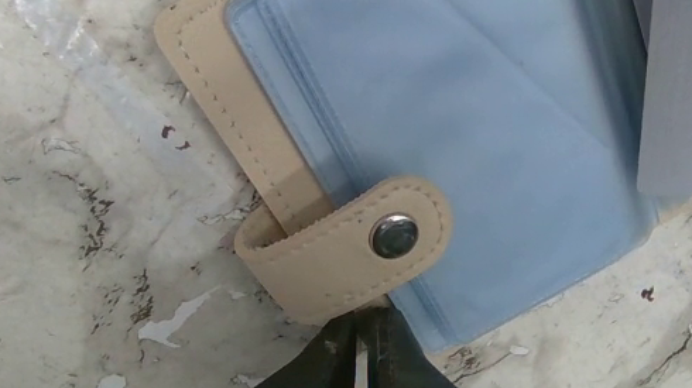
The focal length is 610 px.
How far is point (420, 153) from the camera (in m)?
0.13
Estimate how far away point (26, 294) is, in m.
0.13
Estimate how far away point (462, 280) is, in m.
0.14
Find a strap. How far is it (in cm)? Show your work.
Pixel: (319, 268)
Edge pixels: (255, 272), (451, 230)
Size in pixels = √((451 − 255)² + (272 − 230)²) = 200 px
Physical size ≈ 3.9 cm
Distance from the camera = focal length × physical size / size in pixels = 610 × 3.9 / 200 = 11.9 cm
